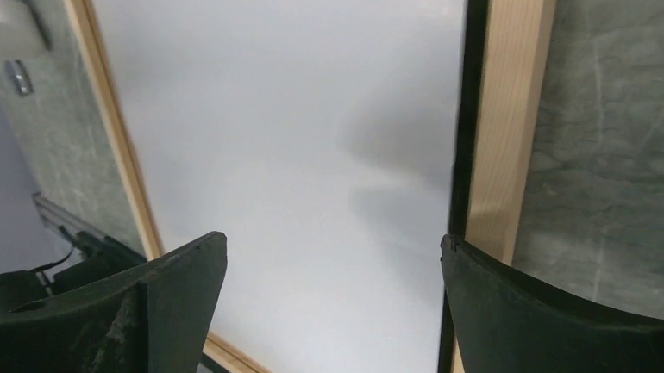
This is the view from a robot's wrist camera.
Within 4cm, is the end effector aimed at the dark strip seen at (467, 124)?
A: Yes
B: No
B
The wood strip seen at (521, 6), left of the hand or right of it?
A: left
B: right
B
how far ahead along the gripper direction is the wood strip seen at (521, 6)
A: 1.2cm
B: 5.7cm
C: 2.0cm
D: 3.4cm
D
